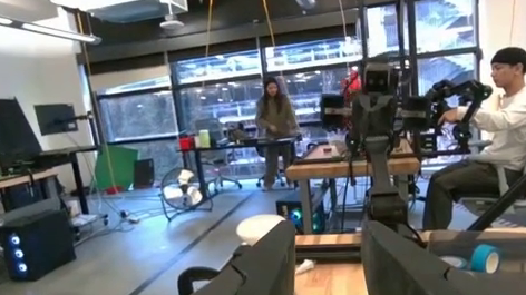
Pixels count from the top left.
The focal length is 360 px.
1. If I poke the blue tape roll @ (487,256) on its left side, will it slide toward the centre of the photo?
no
2. If this photo were rotated a quarter turn clockwise, which part would the blue tape roll end up in, bottom or top?
bottom
